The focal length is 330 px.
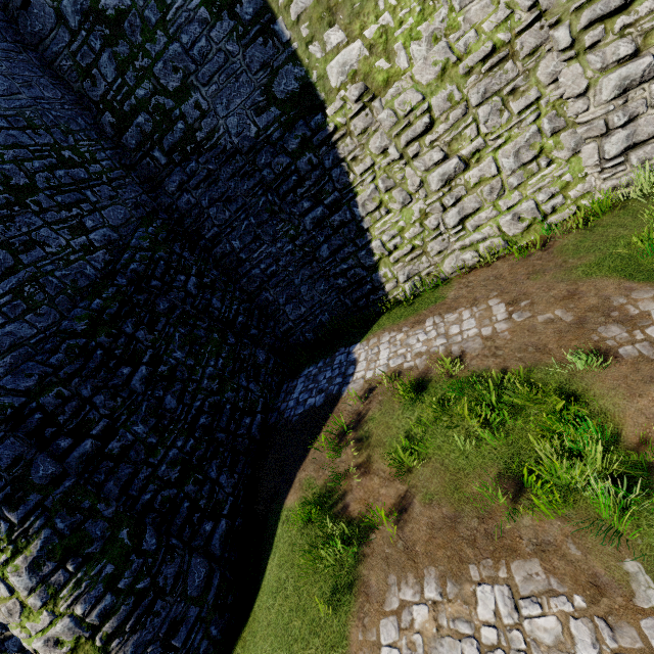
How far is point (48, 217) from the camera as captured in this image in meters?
7.53

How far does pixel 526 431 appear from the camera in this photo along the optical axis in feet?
16.5

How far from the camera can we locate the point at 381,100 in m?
8.35

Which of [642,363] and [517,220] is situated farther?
[517,220]

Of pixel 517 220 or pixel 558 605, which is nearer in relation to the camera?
pixel 558 605

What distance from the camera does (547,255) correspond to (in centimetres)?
747

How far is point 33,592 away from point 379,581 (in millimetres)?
4807

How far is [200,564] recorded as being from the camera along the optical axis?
5.91 meters

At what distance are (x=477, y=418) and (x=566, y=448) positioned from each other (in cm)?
129

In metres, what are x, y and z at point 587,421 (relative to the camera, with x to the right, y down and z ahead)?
(3.44, 1.25, 4.33)

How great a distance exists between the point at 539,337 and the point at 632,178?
190 inches

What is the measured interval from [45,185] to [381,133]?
8316 mm

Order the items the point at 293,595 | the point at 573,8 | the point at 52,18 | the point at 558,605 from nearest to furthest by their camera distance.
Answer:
1. the point at 558,605
2. the point at 293,595
3. the point at 573,8
4. the point at 52,18

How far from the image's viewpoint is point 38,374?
597 centimetres

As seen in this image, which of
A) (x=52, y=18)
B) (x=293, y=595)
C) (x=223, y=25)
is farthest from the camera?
(x=52, y=18)

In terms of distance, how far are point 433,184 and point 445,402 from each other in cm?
575

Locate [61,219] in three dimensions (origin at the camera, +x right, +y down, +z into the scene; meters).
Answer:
(-6.30, -2.56, 7.77)

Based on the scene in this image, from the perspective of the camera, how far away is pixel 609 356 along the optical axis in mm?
4945

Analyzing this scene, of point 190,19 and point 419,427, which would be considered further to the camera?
point 190,19

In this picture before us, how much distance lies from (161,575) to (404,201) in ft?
31.5

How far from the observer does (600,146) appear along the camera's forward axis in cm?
743

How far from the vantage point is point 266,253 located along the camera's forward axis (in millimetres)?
10500

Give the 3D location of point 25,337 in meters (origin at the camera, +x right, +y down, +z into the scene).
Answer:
(-5.78, 0.21, 6.26)
